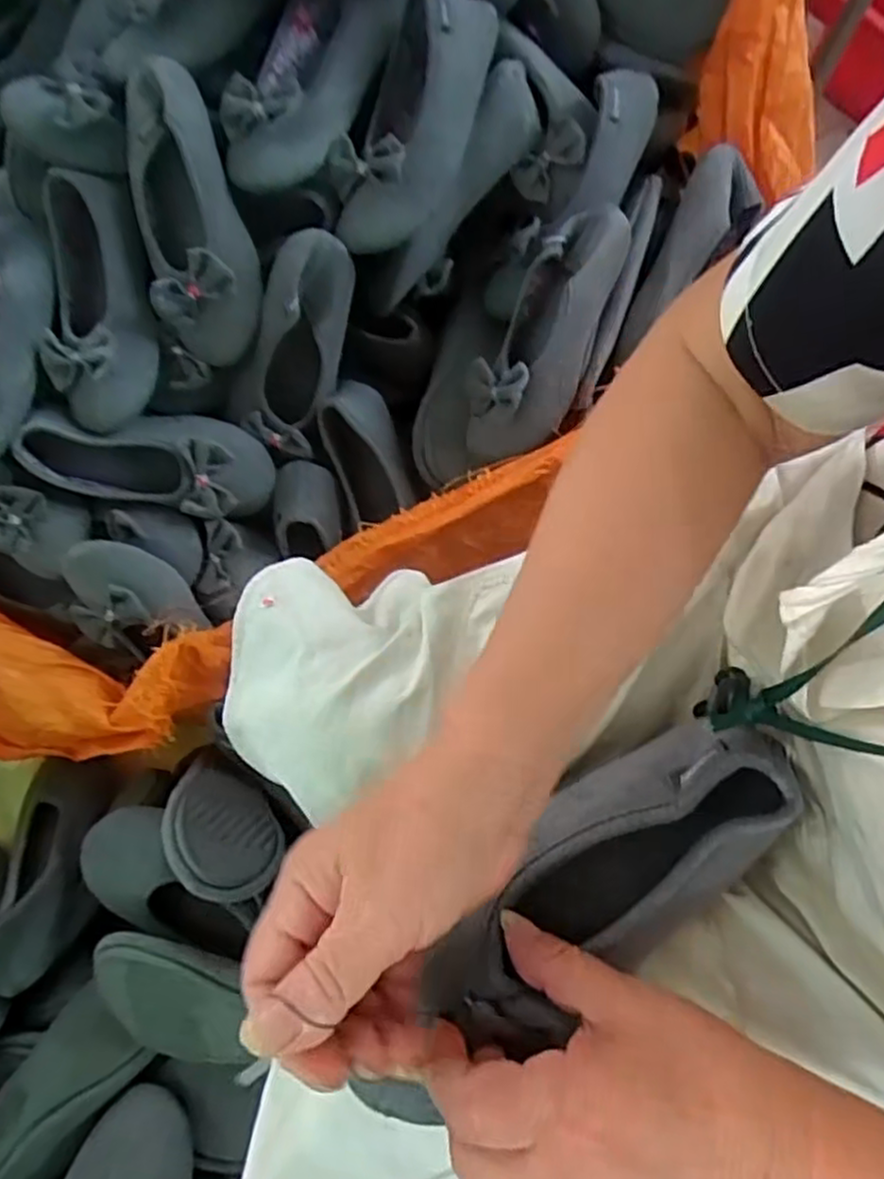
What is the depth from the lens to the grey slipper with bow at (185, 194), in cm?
64.6
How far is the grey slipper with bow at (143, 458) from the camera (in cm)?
70.7
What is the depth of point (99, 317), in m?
0.647
